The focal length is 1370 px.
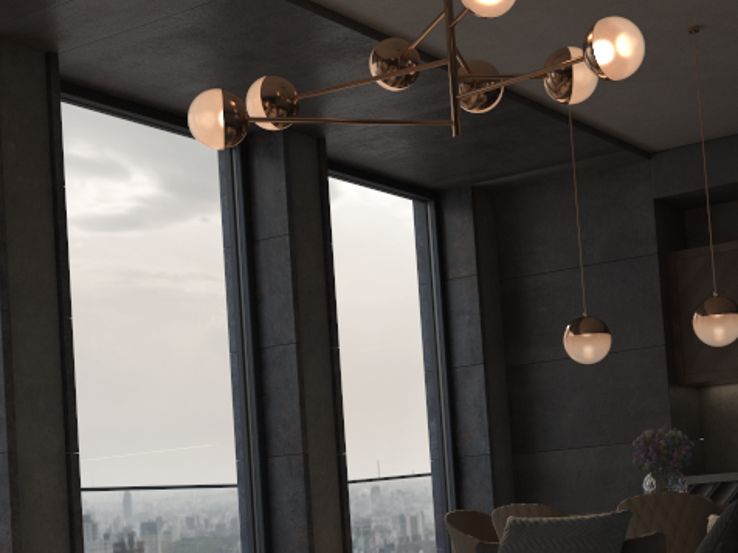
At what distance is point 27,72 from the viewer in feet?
20.9

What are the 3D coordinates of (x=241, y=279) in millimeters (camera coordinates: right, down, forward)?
(-694, 26, 7684)

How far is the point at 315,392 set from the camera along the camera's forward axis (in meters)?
7.61

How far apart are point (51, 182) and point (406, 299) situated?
10.2 ft

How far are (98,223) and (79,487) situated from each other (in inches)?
55.6

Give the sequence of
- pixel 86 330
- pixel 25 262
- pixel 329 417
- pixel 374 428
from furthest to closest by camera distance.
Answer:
pixel 374 428 > pixel 329 417 > pixel 86 330 > pixel 25 262

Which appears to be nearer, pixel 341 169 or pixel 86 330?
pixel 86 330

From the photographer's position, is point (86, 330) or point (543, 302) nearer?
point (86, 330)

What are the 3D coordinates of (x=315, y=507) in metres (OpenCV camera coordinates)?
(-0.29, 1.26, 7.44)

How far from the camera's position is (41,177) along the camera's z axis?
6330mm

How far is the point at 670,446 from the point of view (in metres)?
6.32

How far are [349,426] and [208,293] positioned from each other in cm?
134

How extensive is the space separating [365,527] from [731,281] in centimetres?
277

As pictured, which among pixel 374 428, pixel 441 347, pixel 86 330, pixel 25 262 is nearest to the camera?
pixel 25 262

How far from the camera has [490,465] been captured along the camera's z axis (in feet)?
29.2

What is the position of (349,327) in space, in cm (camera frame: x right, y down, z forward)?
(-11, 31, 840)

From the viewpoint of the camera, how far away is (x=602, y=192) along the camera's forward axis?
9002 mm

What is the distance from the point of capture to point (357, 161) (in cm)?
853

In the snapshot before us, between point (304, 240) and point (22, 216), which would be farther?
point (304, 240)

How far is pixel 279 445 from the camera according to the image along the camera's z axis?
24.6 ft

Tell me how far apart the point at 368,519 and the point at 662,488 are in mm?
2422

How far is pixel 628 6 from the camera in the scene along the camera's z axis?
6317 mm

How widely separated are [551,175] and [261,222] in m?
2.28
